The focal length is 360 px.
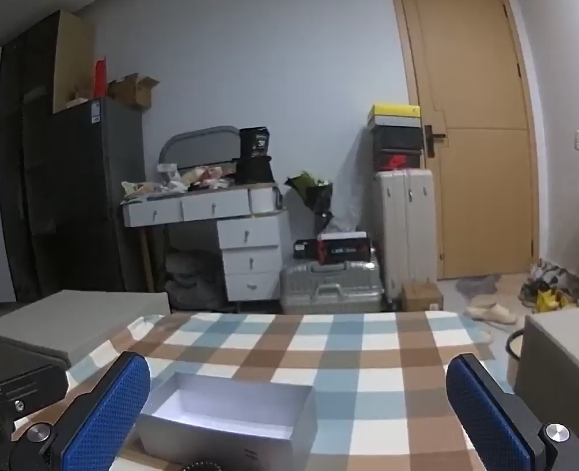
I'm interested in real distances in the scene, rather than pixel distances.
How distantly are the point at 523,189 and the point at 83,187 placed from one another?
2925 millimetres

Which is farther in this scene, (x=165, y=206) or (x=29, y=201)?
(x=29, y=201)

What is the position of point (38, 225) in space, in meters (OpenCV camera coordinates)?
(-1.876, -0.100, 2.173)

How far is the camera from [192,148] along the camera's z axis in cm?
229.2

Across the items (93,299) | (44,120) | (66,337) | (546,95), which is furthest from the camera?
(44,120)

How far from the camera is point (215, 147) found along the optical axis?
2.266 meters

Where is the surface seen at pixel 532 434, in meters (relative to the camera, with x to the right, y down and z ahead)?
(0.057, 0.046, 0.059)

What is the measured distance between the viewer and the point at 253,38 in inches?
85.84

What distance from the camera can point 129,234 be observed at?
2116mm

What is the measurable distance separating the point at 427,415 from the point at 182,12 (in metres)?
2.825

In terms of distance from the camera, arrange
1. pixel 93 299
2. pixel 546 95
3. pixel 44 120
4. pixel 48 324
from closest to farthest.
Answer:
pixel 48 324 < pixel 93 299 < pixel 546 95 < pixel 44 120

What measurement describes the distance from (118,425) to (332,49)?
2430 millimetres

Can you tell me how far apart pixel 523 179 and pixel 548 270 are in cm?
69.7

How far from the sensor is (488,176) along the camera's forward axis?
208.9cm

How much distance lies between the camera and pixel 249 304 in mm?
2026

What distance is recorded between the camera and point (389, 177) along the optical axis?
5.588ft

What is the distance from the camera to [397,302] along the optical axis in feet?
5.811

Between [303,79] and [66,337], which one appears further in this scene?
[303,79]

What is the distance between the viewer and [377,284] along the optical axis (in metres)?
1.597

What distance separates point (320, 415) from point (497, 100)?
94.28 inches

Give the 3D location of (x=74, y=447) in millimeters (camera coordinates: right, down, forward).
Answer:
(-51, 49, 61)

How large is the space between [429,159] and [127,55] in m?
2.378

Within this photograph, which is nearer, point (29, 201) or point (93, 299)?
point (93, 299)
